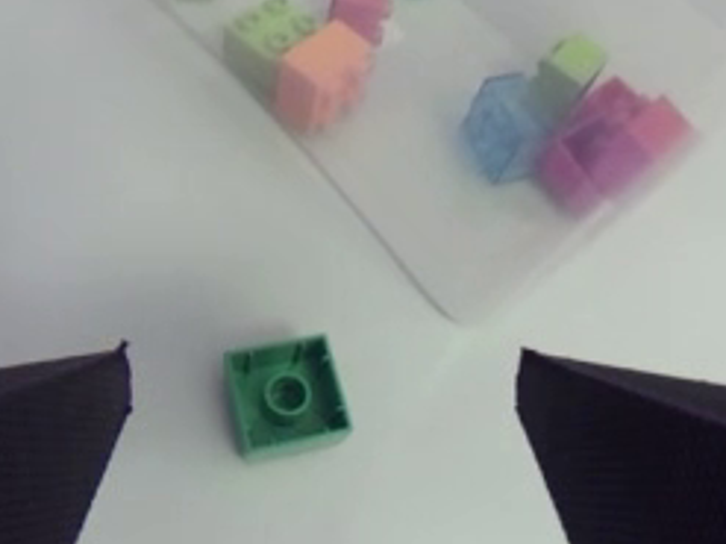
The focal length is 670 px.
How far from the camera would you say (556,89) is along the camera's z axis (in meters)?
0.133

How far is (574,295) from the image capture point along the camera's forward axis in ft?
0.833

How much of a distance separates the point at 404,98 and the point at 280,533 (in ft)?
0.443

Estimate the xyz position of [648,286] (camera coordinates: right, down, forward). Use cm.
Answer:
(12.0, 0.8, 26.4)

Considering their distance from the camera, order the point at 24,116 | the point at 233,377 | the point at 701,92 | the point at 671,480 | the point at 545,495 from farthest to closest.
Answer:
the point at 24,116, the point at 545,495, the point at 233,377, the point at 701,92, the point at 671,480

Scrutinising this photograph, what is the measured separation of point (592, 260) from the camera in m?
0.263

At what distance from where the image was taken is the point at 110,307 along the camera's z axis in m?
0.214

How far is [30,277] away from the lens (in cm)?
21.2

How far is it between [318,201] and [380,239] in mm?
27

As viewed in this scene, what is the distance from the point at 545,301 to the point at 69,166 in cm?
18.8

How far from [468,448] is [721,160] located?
0.690 feet

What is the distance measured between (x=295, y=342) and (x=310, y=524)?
58 millimetres

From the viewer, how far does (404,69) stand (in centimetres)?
17.4

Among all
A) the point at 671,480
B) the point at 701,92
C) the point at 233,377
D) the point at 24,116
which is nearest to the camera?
the point at 671,480

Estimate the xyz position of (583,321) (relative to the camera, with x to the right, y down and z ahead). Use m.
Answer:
(0.085, 0.021, 0.249)

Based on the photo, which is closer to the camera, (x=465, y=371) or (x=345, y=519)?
(x=345, y=519)

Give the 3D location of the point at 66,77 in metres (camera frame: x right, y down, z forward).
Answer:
(-0.124, -0.079, 0.251)

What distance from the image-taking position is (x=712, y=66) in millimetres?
98

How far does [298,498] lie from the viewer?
7.91 inches

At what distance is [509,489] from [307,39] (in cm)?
16.3

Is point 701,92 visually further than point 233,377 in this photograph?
No

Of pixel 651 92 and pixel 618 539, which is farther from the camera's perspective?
pixel 651 92

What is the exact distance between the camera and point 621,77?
0.385 ft
